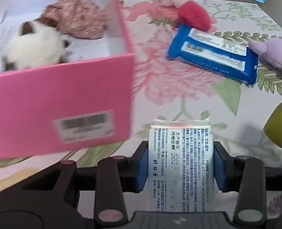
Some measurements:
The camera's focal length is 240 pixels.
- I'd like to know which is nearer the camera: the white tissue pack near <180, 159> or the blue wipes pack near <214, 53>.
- That's the white tissue pack.
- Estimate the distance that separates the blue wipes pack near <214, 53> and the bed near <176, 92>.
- 0.09 metres or so.
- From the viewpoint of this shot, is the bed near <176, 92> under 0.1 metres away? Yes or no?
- no
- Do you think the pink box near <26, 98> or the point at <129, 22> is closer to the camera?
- The pink box near <26, 98> is closer.
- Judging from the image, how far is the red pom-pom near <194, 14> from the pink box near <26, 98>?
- approx 0.28 metres
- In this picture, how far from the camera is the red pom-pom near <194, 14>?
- Estimated at 0.34 metres.
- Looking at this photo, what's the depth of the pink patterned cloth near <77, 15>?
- The camera is 0.31 metres from the pink patterned cloth near <77, 15>.
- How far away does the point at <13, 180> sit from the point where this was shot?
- That's 0.21 metres.
